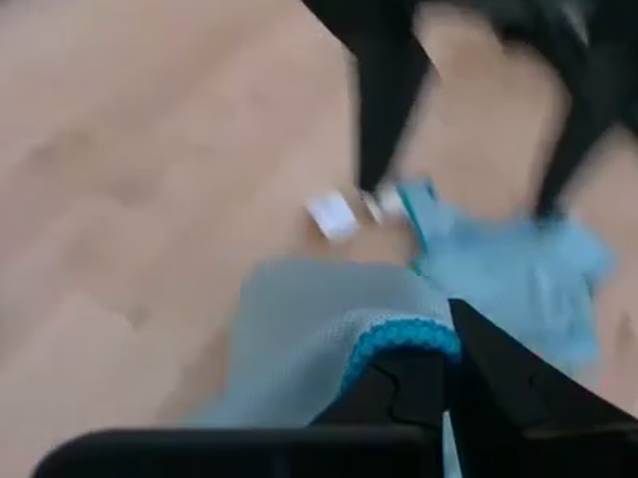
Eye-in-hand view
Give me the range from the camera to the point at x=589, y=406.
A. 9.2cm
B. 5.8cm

B. 5.8cm

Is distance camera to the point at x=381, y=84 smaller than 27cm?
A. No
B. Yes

B. Yes

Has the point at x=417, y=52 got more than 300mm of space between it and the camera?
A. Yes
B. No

B. No

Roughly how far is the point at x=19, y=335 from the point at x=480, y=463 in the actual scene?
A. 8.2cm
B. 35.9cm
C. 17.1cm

B. 35.9cm

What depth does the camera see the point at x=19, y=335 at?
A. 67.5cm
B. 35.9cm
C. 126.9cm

B. 35.9cm

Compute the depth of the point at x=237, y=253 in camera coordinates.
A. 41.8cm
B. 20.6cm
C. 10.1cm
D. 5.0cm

A. 41.8cm

